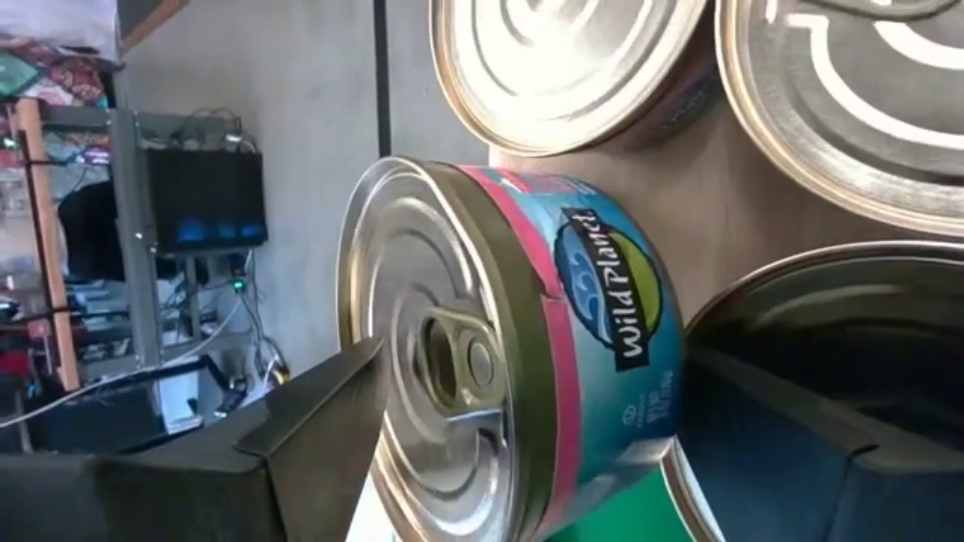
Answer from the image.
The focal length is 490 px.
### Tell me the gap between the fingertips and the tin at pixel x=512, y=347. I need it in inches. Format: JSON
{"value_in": 1.0}

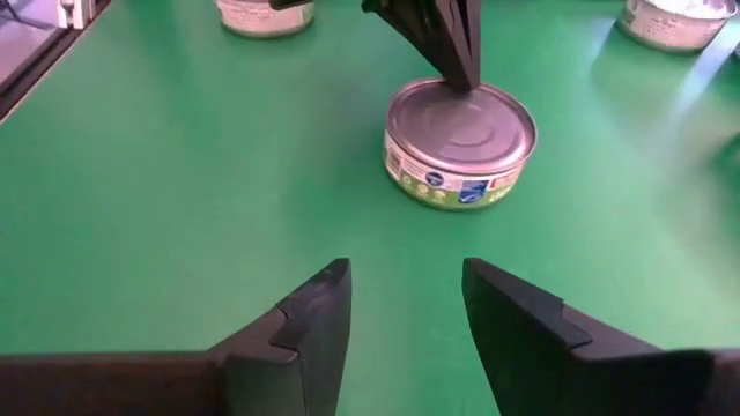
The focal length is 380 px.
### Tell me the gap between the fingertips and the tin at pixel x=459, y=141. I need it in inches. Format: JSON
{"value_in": 4.6}

